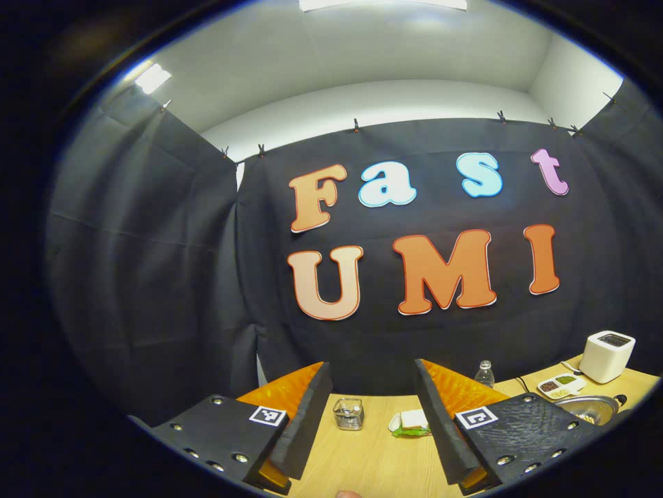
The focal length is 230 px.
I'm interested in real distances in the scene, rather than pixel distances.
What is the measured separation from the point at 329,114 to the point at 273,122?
0.41 m

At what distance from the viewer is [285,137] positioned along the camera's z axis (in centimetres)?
108.6

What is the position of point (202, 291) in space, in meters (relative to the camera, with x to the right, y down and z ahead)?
(-0.525, 0.182, 0.758)

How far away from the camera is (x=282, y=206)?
0.96 metres

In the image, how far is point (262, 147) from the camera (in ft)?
3.56

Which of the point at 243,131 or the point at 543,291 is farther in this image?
the point at 243,131

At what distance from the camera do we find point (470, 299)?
61.6 centimetres

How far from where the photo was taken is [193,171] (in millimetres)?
810

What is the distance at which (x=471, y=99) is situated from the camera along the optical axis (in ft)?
2.31

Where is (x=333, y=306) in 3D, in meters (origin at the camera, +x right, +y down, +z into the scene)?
(0.002, 0.246, 0.819)

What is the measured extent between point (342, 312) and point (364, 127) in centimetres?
91.6

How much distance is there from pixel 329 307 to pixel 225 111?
6.143 ft

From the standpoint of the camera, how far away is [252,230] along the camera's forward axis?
1000mm

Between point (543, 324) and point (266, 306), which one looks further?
point (266, 306)

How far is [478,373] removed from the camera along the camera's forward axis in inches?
15.80

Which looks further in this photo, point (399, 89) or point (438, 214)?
point (399, 89)

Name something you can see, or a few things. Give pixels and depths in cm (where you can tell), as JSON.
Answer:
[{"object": "glass", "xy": [349, 414]}, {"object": "worktop", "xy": [358, 463]}, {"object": "sandwich", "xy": [409, 423]}, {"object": "bottle", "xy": [484, 373], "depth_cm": 38.5}, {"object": "pot", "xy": [587, 409]}]

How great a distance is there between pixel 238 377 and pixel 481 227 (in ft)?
3.69
